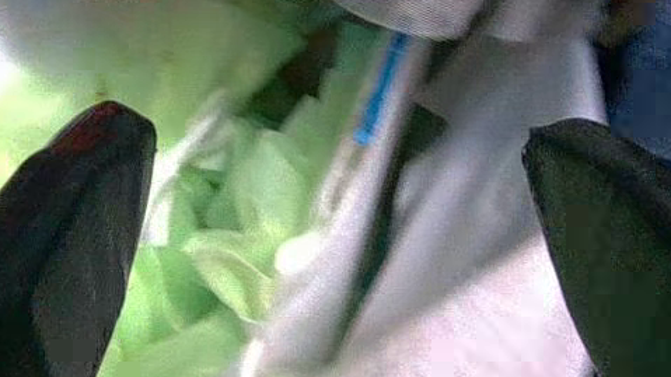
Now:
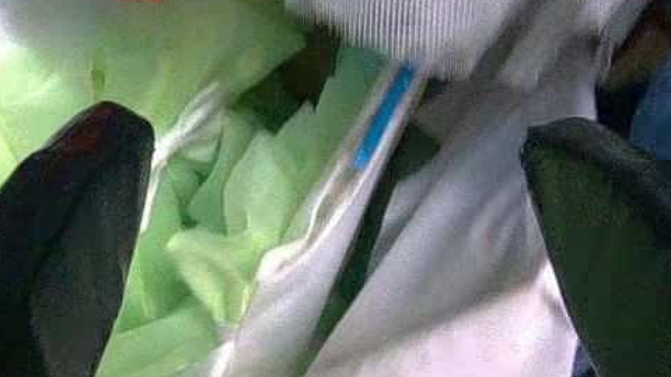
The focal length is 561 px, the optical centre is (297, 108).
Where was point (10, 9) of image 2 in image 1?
[9, 34]
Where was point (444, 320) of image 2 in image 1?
[464, 284]
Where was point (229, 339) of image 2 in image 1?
[255, 337]
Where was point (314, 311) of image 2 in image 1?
[338, 300]
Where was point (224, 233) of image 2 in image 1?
[240, 229]
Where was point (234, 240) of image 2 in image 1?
[250, 235]
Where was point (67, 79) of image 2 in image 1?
[71, 98]
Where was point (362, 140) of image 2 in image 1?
[364, 121]
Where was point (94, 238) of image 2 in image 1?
on the gripper
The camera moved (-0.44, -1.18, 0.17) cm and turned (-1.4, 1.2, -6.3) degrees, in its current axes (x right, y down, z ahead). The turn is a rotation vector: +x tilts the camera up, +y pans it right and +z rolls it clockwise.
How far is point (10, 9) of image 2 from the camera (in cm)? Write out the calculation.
Same point in image 1: (9, 34)
Lens distortion: small
With the camera's turn undone = (9, 34) rotated by (1.4, -1.2, 6.3) degrees = (4, -13)
Disparity in y = -13 - 9 = -22 px
Pixels from centre = -13 - 108 = -121 px
Depth = (focal length * move down - pixels from centre * move ahead) / disparity = (561 * (-1.18) - (-121) * 0.17) / (-22) = (-661.98 - (-20.57)) / (-22) = -641.41 / (-22) = 29.2 cm
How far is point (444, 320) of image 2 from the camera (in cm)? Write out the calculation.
Same point in image 1: (464, 284)
Lens distortion: small
With the camera's turn undone = (464, 284) rotated by (1.4, -1.2, 6.3) degrees = (431, 284)
Disparity in y = 284 - 320 = -36 px
Pixels from centre = 284 - 108 = 176 px
Depth = (focal length * move down - pixels from centre * move ahead) / disparity = (561 * (-1.18) - 176 * 0.17) / (-36) = (-661.98 - 29.92) / (-36) = -691.9 / (-36) = 19.2 cm
